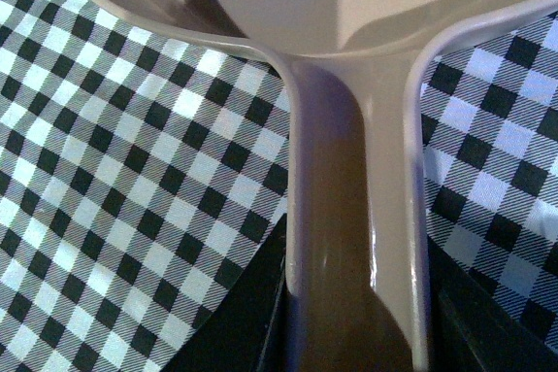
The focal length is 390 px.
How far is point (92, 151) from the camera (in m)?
0.17
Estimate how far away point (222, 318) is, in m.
0.07
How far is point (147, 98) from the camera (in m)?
0.17
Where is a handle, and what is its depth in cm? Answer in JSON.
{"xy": [356, 240], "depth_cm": 8.7}
